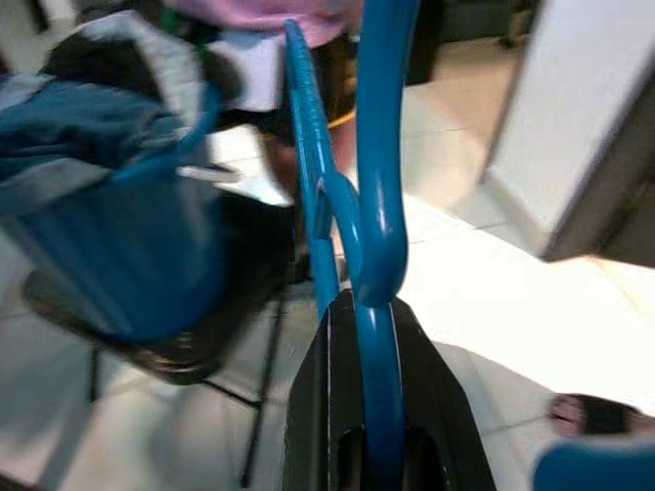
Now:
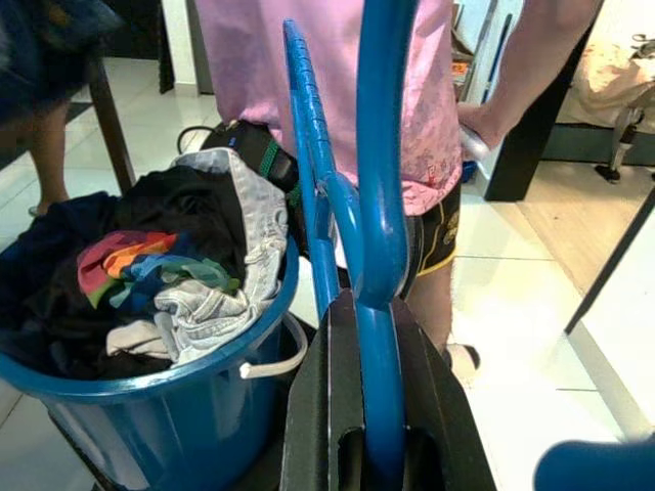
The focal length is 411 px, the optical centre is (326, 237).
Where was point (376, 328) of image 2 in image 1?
on the gripper
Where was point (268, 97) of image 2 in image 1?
out of view
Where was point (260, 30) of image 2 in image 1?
out of view
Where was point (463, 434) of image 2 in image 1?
on the gripper
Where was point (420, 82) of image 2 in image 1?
out of view
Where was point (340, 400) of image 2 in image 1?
on the gripper
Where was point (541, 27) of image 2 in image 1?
out of view
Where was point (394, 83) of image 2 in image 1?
on the gripper
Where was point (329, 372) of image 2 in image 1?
on the gripper
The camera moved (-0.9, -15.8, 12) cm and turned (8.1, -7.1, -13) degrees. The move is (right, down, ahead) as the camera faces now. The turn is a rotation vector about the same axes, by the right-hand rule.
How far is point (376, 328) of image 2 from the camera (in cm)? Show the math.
Same point in image 1: it moves with the camera, so can't triangulate
Depth ≈ 6.9 cm
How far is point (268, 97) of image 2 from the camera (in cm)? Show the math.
Same point in image 1: out of view, so can't triangulate
Depth ≈ 49.3 cm
